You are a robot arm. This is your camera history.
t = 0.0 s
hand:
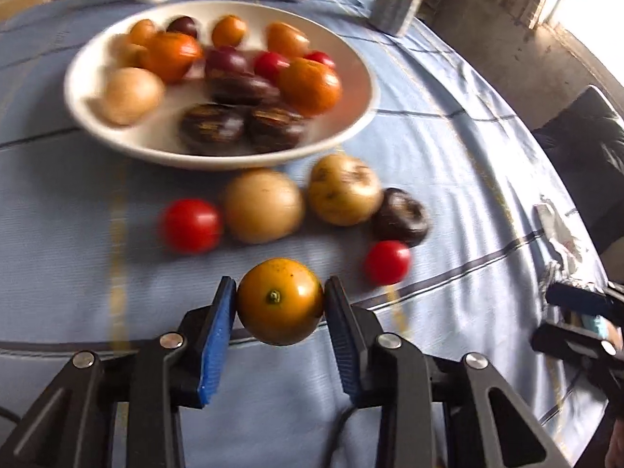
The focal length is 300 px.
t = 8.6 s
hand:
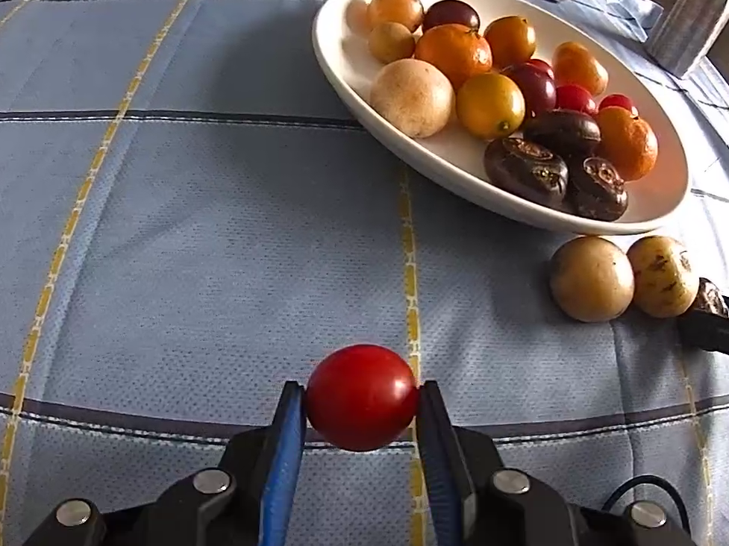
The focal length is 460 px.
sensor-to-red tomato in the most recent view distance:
11 centimeters
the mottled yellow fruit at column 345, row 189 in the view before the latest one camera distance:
16 centimeters
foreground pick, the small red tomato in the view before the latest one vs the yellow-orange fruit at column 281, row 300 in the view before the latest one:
The yellow-orange fruit
